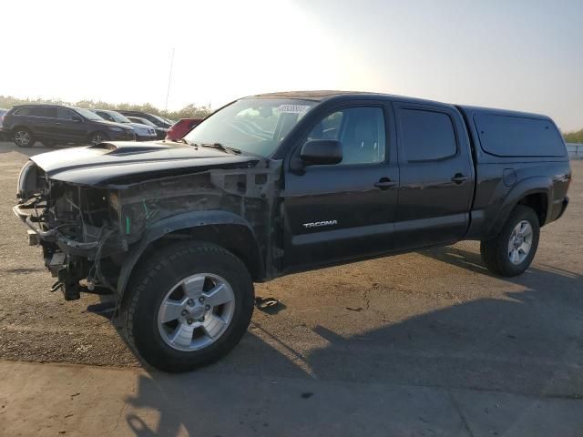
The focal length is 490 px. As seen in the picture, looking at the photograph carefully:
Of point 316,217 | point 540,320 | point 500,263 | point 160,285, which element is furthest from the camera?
point 500,263

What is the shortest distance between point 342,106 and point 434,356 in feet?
6.93

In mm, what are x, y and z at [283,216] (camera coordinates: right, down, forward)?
(-58, -17, 3639)

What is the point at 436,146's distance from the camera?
4.70 meters

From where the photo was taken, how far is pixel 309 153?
3520 millimetres

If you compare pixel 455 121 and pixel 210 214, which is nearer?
pixel 210 214

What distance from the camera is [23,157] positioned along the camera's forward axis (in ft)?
50.1

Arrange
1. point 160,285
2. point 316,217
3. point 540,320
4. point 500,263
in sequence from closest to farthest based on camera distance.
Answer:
point 160,285, point 316,217, point 540,320, point 500,263

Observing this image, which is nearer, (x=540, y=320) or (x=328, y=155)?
(x=328, y=155)

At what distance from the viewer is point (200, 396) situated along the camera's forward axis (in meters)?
3.04

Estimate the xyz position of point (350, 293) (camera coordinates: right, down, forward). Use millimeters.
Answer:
(594, 759, 4938)

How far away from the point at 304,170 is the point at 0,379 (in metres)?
2.45

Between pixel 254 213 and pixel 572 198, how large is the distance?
12.0 m

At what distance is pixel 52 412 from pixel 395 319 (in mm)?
2799

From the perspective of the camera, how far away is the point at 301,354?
362 centimetres

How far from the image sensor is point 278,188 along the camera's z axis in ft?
11.7

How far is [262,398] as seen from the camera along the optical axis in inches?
120

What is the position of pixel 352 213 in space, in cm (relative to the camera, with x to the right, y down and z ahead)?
(51, -4, 403)

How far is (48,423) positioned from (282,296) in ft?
7.98

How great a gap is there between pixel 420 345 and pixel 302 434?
1.53 metres

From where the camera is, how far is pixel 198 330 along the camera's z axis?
3.43m

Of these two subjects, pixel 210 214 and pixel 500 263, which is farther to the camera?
pixel 500 263

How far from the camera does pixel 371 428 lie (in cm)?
282
